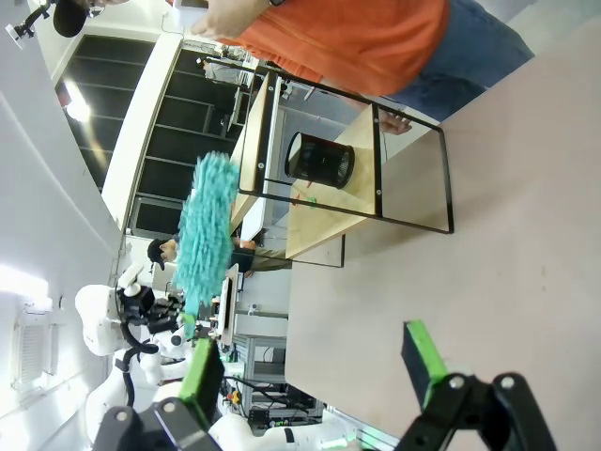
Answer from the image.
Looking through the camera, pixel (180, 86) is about 576 cm away.
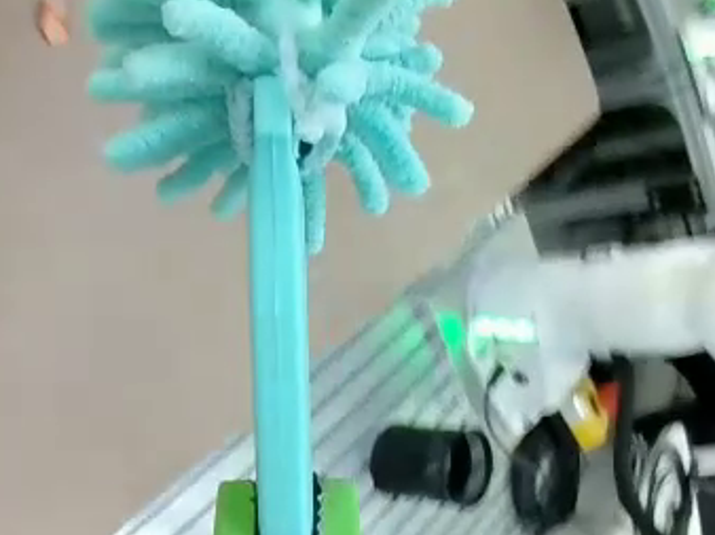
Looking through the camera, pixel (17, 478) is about 38 cm away.
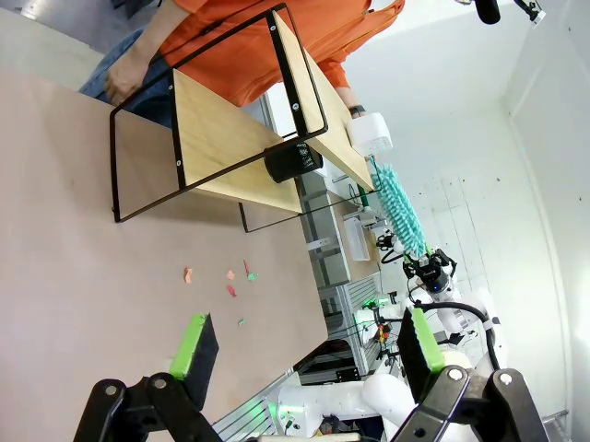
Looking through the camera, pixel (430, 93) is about 284 cm away.
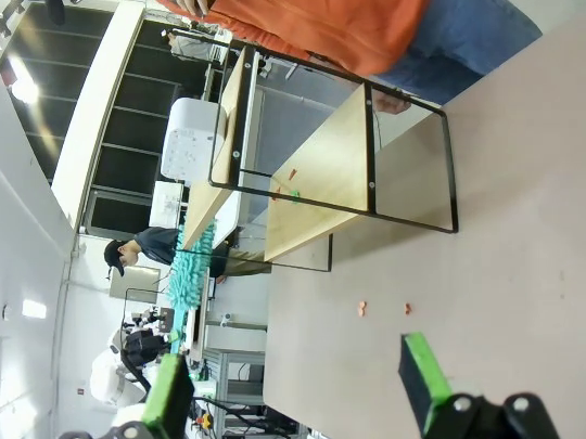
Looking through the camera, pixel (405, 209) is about 67 cm away.
